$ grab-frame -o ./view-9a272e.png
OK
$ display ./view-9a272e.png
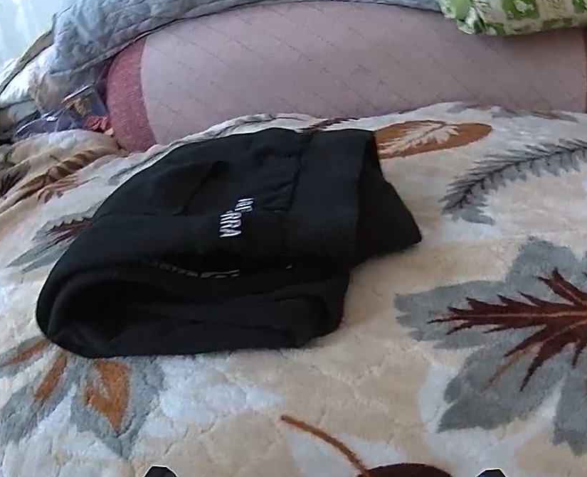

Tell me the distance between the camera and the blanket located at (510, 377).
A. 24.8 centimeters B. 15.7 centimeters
B

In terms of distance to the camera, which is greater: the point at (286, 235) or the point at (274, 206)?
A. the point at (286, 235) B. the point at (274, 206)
B

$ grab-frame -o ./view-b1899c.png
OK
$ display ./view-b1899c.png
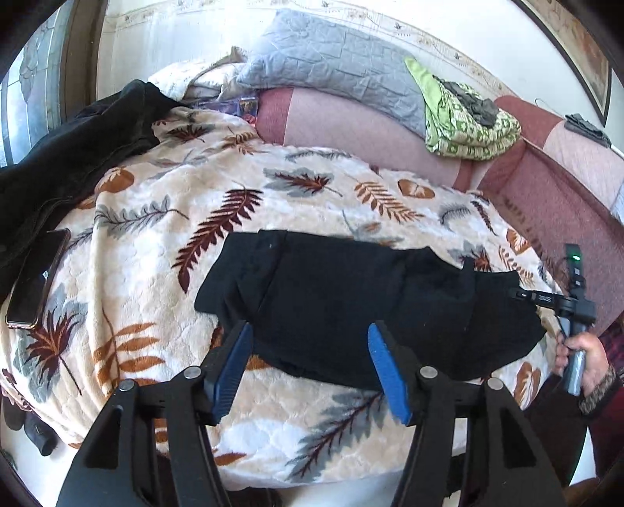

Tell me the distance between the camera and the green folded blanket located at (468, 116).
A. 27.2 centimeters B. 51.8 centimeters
B

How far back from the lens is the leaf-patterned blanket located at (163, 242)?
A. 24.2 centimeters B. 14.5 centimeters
A

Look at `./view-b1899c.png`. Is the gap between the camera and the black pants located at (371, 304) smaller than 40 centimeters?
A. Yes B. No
A

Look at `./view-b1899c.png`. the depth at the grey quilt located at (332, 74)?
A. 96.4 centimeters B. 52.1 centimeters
B

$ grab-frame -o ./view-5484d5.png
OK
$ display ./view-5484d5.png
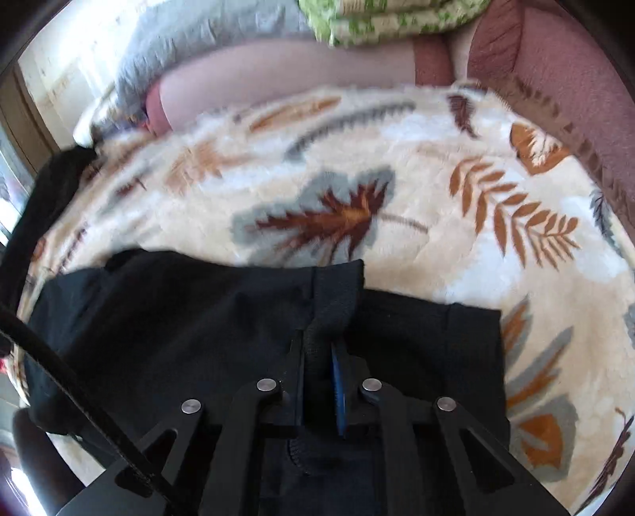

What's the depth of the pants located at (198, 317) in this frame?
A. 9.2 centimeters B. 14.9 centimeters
B

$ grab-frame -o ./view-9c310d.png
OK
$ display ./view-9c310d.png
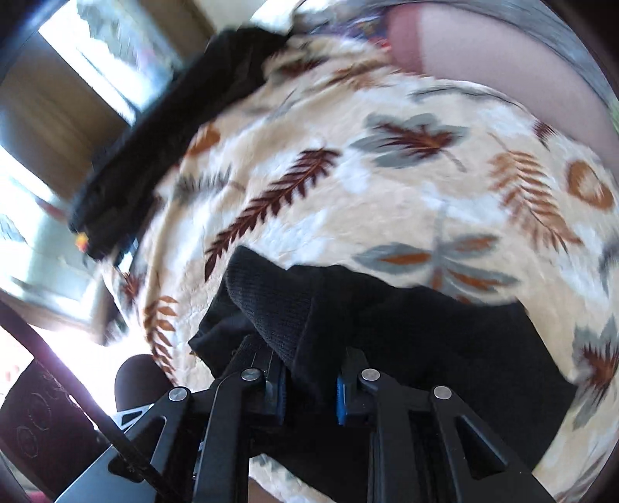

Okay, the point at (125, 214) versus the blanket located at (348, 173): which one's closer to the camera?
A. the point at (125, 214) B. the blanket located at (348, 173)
B

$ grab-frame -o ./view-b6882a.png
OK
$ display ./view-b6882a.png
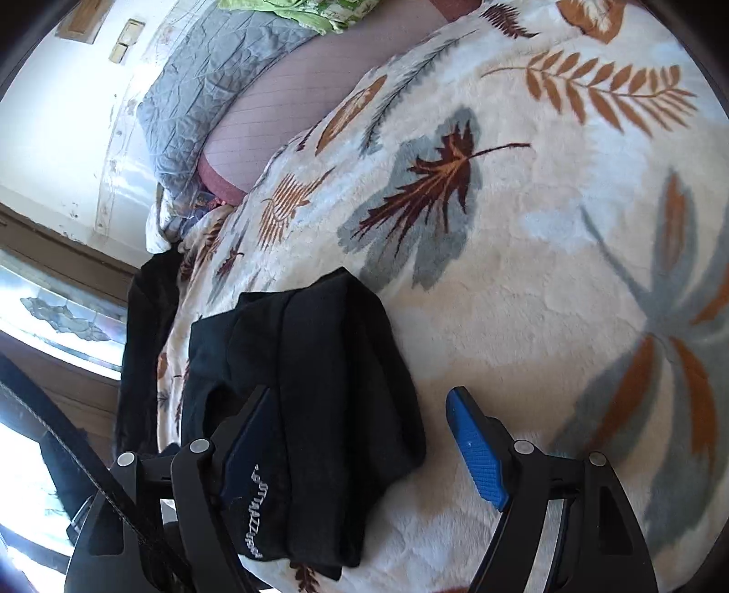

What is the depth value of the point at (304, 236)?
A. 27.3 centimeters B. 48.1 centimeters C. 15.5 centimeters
A

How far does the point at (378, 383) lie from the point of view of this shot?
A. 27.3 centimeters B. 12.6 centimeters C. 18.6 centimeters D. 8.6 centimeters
B

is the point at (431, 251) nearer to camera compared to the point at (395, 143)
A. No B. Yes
B

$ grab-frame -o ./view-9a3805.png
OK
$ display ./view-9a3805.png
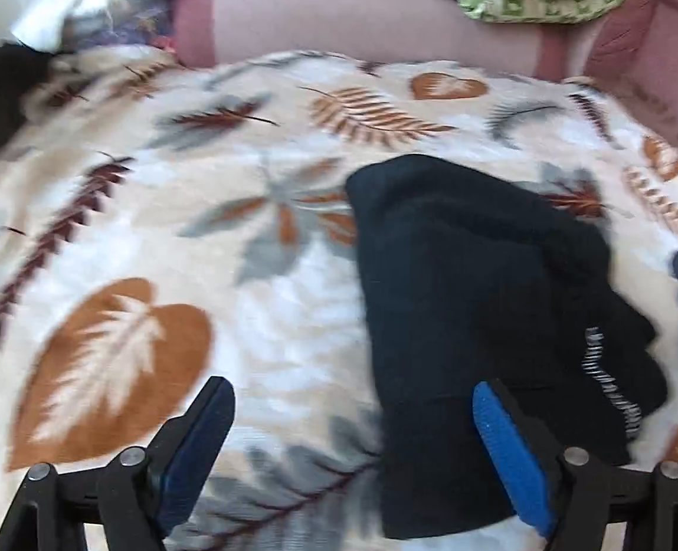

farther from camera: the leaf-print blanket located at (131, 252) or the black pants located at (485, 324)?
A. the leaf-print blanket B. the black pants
A

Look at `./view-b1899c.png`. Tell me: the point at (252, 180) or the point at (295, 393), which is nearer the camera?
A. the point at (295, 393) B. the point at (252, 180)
A

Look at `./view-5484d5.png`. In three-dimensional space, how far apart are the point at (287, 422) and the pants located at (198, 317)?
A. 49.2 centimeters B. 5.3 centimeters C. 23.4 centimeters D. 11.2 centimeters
D

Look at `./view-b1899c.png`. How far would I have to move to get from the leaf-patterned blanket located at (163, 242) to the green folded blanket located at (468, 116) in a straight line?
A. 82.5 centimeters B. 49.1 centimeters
A

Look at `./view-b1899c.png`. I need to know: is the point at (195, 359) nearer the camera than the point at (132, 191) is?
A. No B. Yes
B

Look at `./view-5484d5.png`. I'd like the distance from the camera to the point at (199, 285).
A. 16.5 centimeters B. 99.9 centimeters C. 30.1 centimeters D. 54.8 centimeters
A

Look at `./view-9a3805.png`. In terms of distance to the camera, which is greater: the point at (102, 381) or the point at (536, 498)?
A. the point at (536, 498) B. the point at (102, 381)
B

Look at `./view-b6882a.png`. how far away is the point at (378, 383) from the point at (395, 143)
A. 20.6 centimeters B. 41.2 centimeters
A

